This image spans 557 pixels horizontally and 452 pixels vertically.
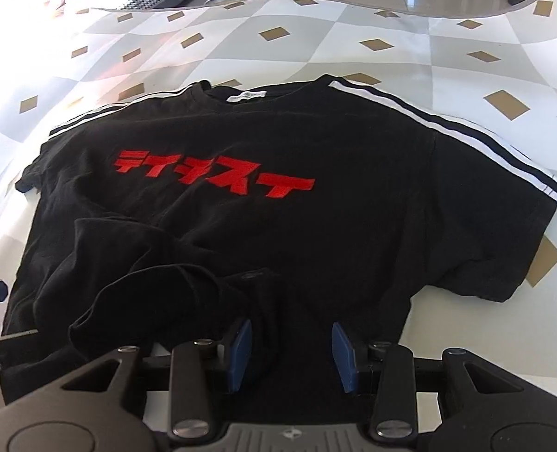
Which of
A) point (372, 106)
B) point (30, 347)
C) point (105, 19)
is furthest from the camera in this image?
point (105, 19)

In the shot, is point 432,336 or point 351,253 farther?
point 351,253

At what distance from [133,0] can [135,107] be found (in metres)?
1.23

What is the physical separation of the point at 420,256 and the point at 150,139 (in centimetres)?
27.8

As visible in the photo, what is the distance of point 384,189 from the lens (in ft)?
0.81

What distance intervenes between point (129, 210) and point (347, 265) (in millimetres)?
190

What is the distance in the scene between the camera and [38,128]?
0.54m

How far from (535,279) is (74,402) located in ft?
0.86

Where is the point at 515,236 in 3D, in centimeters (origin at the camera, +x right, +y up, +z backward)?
(16.5, -0.5, -20.0)

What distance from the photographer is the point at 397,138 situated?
27.3cm

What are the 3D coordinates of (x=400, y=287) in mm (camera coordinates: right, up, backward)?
(75, -37, -201)

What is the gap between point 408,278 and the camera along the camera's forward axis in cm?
20.3

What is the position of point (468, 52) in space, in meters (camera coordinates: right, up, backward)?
(0.299, 0.284, -0.441)

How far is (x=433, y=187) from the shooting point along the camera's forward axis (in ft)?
0.78

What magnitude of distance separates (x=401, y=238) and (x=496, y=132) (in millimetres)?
180

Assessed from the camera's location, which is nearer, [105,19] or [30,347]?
[30,347]

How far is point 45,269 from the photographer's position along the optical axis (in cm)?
26.1

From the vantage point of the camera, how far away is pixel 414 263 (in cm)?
20.8

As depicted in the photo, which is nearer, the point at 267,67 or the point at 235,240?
the point at 235,240

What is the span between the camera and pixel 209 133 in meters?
0.32

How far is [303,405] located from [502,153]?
250mm

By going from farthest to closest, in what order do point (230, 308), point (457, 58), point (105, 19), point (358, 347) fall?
1. point (105, 19)
2. point (457, 58)
3. point (230, 308)
4. point (358, 347)

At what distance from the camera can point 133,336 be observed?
17.2 cm
